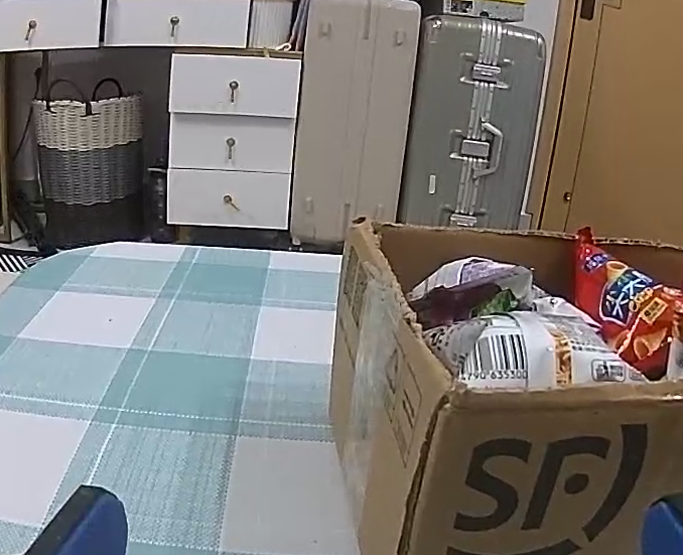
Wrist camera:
point-to-point distance the spot at column 83, row 191–the spot at column 607, row 166 (m) = 1.82
distance camera to the spot at column 668, row 70 (m) = 2.03
the spot at column 83, row 191 observed depth (m) = 1.64
